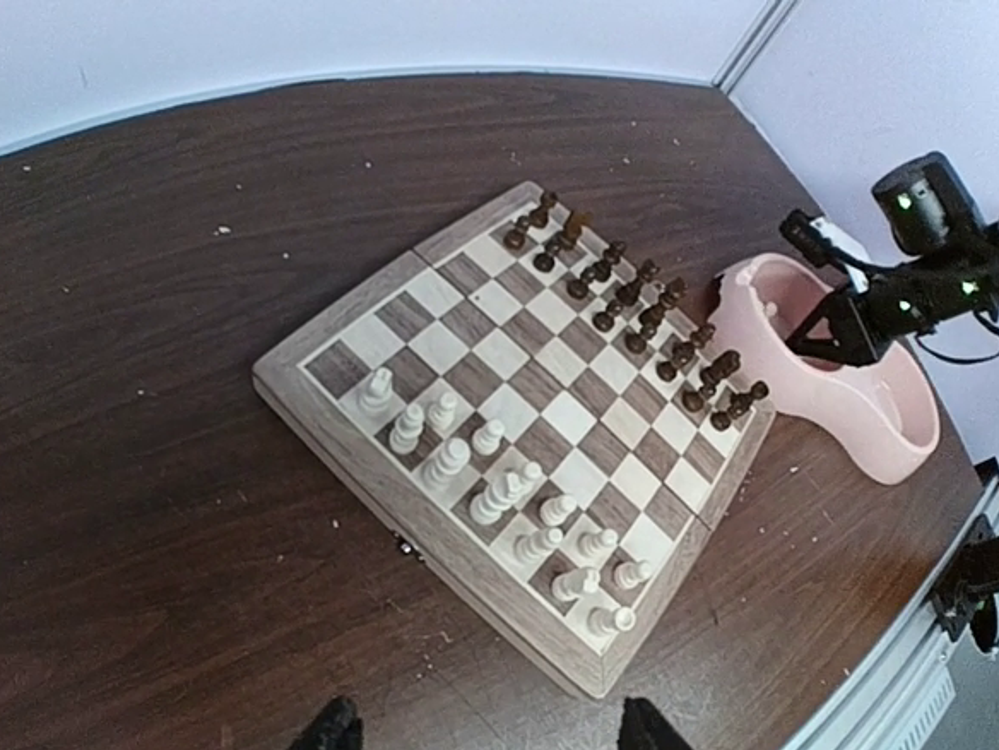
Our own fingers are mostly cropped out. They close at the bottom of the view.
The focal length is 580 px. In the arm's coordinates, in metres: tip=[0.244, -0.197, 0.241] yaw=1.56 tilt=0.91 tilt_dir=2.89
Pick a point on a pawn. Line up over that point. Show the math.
Pawn: at (575, 583)
Where the gripper would land: (370, 697)
Gap right in the image ≈ 0.101 m
Gap up in the image ≈ 0.064 m
Image right, in the arm's axes = (cos(yaw), sin(yaw)) = (cos(1.56), sin(1.56)) = (0.011, 1.000)
Image up, in the arm's axes = (-sin(yaw), cos(yaw)) = (-1.000, 0.011)
Move = gap right × image right + gap up × image up = 0.101 × (0.011, 1.000) + 0.064 × (-1.000, 0.011) = (-0.063, 0.102) m
Target = tip + move = (0.244, -0.197) + (-0.063, 0.102) = (0.181, -0.095) m
Length of the move = √((-0.063)² + 0.102²) = 0.120 m
Lined up already (within 0.02 m)? 0.120 ≥ 0.02, so no
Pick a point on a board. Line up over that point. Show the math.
Board: at (461, 315)
Where the gripper would land: (370, 697)
Gap right in the image ≈ 0.039 m
Gap up in the image ≈ 0.242 m
Image right, in the arm's axes = (cos(yaw), sin(yaw)) = (cos(1.56), sin(1.56)) = (0.011, 1.000)
Image up, in the arm's axes = (-sin(yaw), cos(yaw)) = (-1.000, 0.011)
Move = gap right × image right + gap up × image up = 0.039 × (0.011, 1.000) + 0.242 × (-1.000, 0.011) = (-0.242, 0.042) m
Target = tip + move = (0.244, -0.197) + (-0.242, 0.042) = (0.002, -0.155) m
Length of the move = √((-0.242)² + 0.042²) = 0.246 m
Lined up already (within 0.02 m)? 0.246 ≥ 0.02, so no
